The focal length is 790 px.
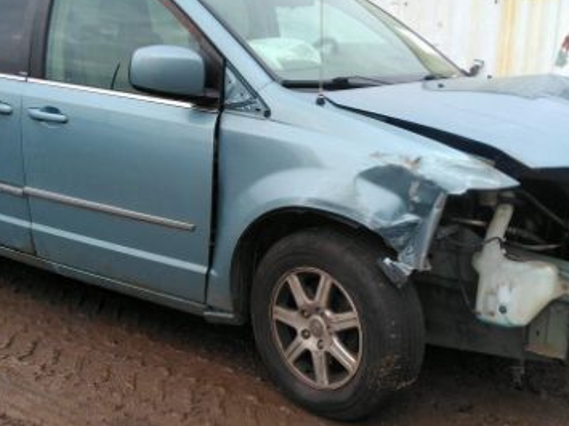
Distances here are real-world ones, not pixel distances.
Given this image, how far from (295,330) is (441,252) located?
2.22ft

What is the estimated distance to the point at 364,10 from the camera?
14.6 feet

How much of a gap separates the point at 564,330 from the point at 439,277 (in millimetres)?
490

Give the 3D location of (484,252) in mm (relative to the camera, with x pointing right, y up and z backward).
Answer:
(743, -147, -2971)

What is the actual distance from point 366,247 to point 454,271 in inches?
14.2

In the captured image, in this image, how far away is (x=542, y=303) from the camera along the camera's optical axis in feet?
9.49

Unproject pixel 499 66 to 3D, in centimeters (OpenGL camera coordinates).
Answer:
(216, 148, -813)

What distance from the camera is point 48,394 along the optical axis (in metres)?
3.38

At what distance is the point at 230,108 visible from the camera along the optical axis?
3.28 metres

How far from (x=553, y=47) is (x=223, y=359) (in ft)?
17.6

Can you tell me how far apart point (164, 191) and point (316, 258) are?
78 centimetres

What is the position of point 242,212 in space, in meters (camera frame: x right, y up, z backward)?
(-0.17, 0.00, -3.22)

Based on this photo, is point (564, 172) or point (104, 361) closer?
point (564, 172)

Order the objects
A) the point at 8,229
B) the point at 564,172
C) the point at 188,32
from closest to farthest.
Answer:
the point at 564,172, the point at 188,32, the point at 8,229

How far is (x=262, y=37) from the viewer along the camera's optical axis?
11.6 ft

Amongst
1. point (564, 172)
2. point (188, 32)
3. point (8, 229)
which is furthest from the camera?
point (8, 229)

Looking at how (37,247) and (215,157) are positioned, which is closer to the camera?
(215,157)

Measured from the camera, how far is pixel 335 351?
314cm

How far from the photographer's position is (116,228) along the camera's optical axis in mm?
3629

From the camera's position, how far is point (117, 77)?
11.9 ft

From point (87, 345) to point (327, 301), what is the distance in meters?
1.42

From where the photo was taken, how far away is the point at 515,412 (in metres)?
3.40

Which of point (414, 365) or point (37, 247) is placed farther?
point (37, 247)
